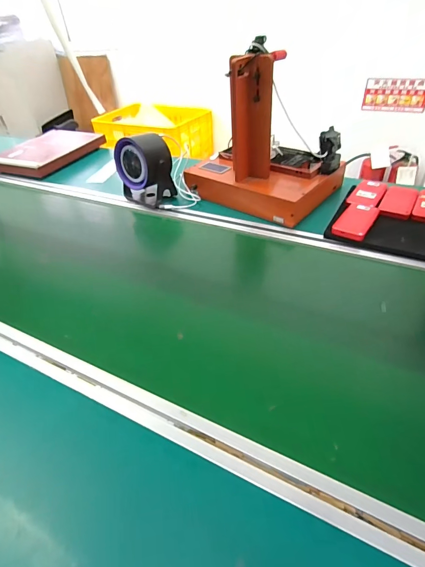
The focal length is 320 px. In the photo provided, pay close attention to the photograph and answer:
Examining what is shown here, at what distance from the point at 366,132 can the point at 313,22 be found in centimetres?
78.2

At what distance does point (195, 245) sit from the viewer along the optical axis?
0.987m

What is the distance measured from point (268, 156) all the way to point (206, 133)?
1.824 m

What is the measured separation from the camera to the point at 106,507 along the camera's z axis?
0.354 meters

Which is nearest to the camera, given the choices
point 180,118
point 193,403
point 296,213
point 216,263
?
point 193,403

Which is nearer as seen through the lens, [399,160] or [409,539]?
[409,539]

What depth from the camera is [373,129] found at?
2.070 m

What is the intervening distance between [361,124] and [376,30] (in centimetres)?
48.2

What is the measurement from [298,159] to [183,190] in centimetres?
31.1

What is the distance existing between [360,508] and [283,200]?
21.82 inches

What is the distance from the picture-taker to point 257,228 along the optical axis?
0.745 metres

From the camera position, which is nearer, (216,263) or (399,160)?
(216,263)

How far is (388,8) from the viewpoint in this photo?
1.757m

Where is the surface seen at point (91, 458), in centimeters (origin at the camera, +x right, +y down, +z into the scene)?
(-14.4, 20.7, 38.5)

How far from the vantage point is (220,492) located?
0.342 m

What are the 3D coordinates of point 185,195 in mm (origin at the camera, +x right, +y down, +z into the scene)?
(-72, -236, 872)

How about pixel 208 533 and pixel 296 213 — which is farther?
pixel 296 213

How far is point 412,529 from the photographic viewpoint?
30.6 centimetres

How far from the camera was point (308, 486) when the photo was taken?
34.1 centimetres

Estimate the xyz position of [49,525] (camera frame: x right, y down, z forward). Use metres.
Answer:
(-0.175, 0.260, 0.348)

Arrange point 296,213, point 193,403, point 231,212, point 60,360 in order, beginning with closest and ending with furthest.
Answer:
point 60,360, point 193,403, point 296,213, point 231,212

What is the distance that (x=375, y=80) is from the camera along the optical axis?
188.5 centimetres

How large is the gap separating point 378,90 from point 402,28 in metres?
0.289
